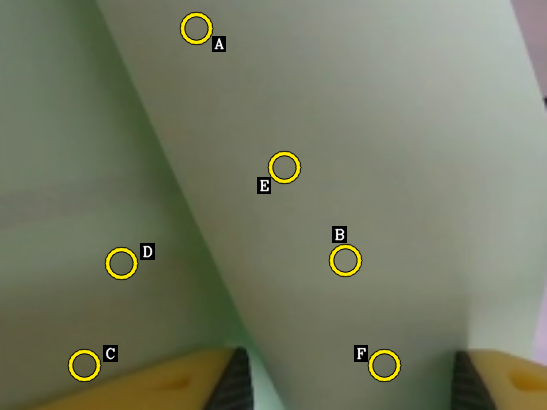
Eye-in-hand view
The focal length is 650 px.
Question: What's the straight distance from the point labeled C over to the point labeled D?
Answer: Roughly 1.3 centimeters in a straight line.

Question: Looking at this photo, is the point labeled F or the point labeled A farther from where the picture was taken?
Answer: It's the point labeled F.

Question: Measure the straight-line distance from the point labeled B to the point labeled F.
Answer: It comes to 2.0 centimeters.

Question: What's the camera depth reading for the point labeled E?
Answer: 7.9 centimeters.

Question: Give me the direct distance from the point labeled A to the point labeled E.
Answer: About 2.0 centimeters.

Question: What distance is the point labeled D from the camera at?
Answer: The depth is 8.5 centimeters.

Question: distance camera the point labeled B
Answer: 8.7 centimeters, roughly.

